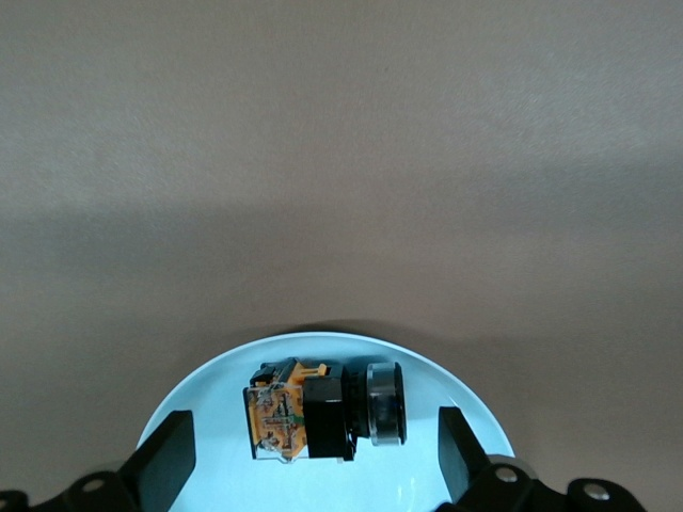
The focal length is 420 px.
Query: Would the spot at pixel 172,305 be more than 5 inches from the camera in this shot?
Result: Yes
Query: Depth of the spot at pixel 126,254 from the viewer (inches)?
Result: 7.5 inches
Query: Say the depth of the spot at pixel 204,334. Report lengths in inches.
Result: 7.7 inches
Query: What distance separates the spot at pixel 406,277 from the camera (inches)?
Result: 7.4 inches
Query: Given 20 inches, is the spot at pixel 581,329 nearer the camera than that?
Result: Yes
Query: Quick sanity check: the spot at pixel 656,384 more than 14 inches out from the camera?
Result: No
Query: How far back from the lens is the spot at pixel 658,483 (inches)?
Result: 8.1 inches
